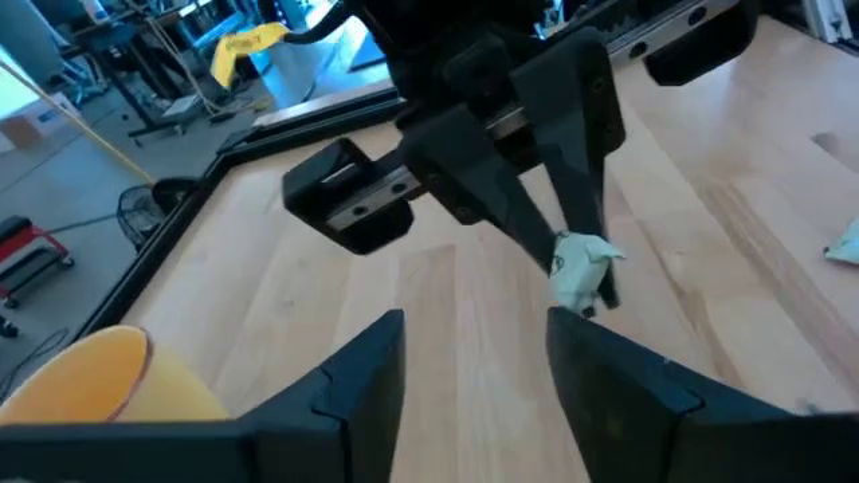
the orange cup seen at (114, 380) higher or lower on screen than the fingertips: lower
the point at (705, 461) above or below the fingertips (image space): below
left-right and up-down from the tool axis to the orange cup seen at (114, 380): 7.3 inches left, then 3.7 inches down
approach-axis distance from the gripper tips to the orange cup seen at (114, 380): 3.9 inches
